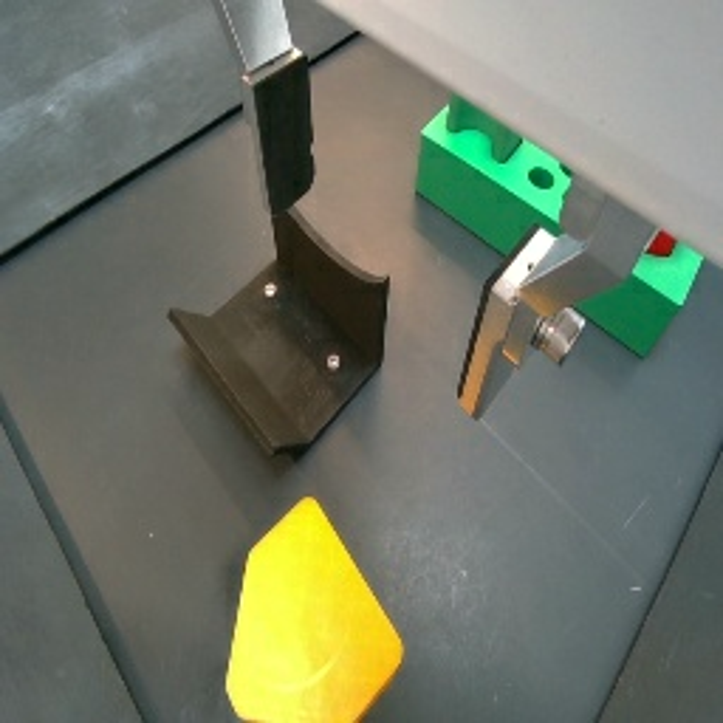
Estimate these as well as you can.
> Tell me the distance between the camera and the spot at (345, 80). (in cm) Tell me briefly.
It's roughly 51.8 centimetres from the lens.
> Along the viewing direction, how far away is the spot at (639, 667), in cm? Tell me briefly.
24.3 centimetres.
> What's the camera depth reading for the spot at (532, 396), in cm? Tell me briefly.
It's roughly 33.3 centimetres from the lens.
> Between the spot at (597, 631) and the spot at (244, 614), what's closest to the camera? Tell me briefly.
Pretty sure it's the spot at (244, 614).
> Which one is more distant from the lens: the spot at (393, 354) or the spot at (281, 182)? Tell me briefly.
The spot at (393, 354) is farther.
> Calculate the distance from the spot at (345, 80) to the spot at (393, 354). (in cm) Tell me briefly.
It's about 30.0 centimetres.
